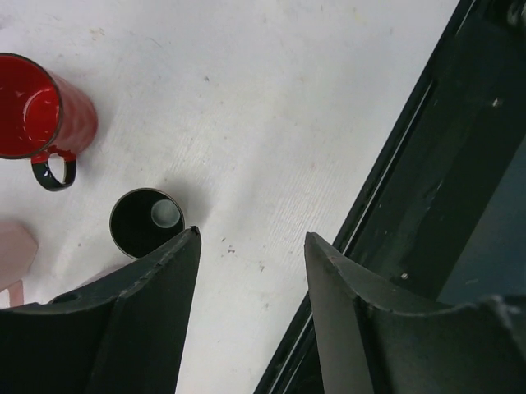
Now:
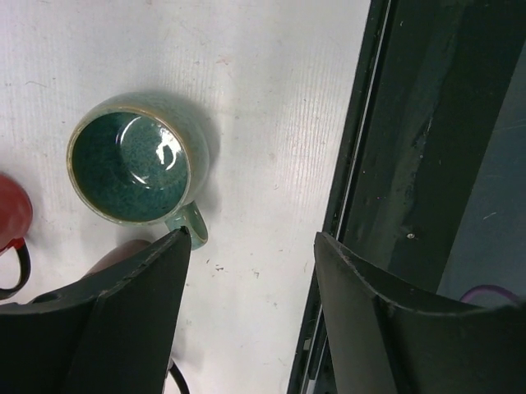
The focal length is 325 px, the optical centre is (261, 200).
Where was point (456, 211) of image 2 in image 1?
[445, 268]
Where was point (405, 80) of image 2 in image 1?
[429, 144]
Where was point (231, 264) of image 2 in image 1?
[243, 250]
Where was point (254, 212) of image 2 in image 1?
[280, 208]
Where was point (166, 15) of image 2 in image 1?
[272, 33]
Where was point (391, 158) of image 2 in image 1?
[404, 201]
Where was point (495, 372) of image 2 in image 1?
on the gripper
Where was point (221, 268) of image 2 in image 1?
[232, 251]
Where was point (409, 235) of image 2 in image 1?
[403, 275]
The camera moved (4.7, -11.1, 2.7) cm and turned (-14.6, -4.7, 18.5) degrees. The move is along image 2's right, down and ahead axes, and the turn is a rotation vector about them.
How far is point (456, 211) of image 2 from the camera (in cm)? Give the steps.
Same point in image 1: (445, 268)
Lens distortion: small
Without the rotation = (445, 268) rotated by (14.6, 4.7, -18.5) degrees = (482, 117)
Shift in y = 117 - 211 = -94 px
Pixels from centre = 117 - 200 = -83 px
Depth = (focal length * move down - pixels from centre * move ahead) / shift = (325 * (-11.1) - (-83) * 2.7) / (-94) = (-3607.5 - (-224.1)) / (-94) = -3383.4 / (-94) = 36.0 cm
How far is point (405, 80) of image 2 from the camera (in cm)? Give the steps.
Same point in image 1: (429, 144)
Lens distortion: small
Without the rotation = (429, 144) rotated by (14.6, 4.7, -18.5) degrees = (439, -17)
Shift in y = -17 - 80 = -97 px
Pixels from centre = -17 - 200 = -217 px
Depth = (focal length * move down - pixels from centre * move ahead) / shift = (325 * (-11.1) - (-217) * 2.7) / (-97) = (-3607.5 - (-585.9)) / (-97) = -3021.6 / (-97) = 31.2 cm
